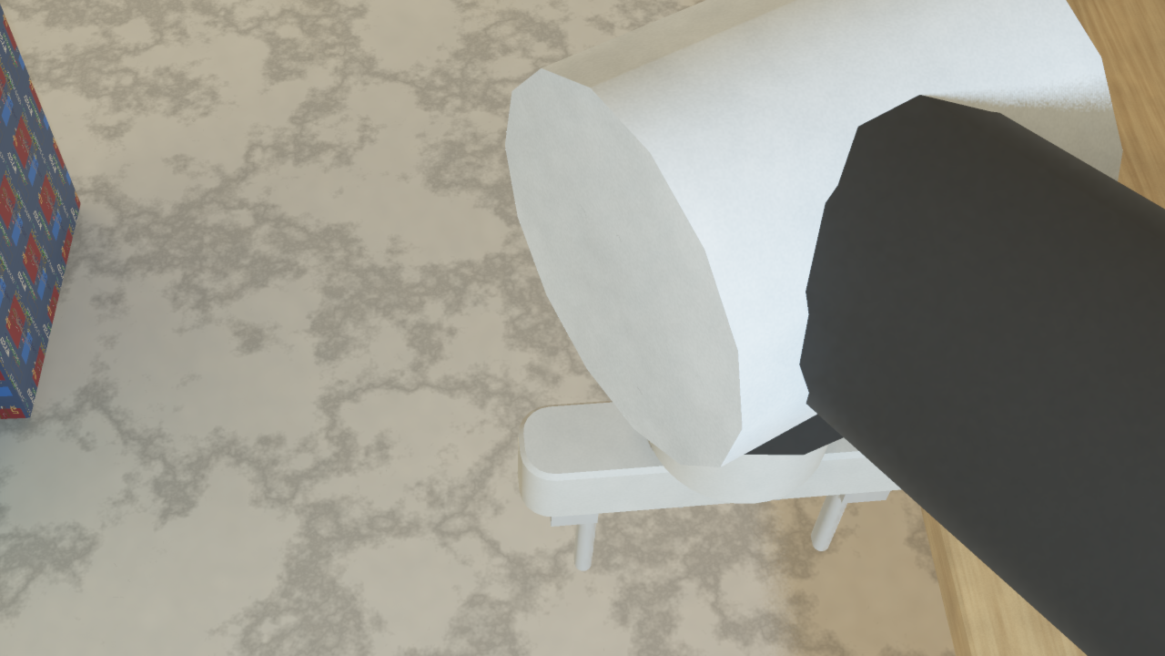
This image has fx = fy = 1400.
farther one between the point at <812, 183> and the point at <1153, 86> ... point at <1153, 86>
farther one between the point at <526, 364> and the point at <1104, 90> ... point at <526, 364>
farther one between the point at <947, 445> and the point at <73, 310> ... point at <73, 310>
the point at <788, 425> range from camera (mm) ... 340
range the point at <526, 364> to the point at <1104, 90> (mm) ... 1298
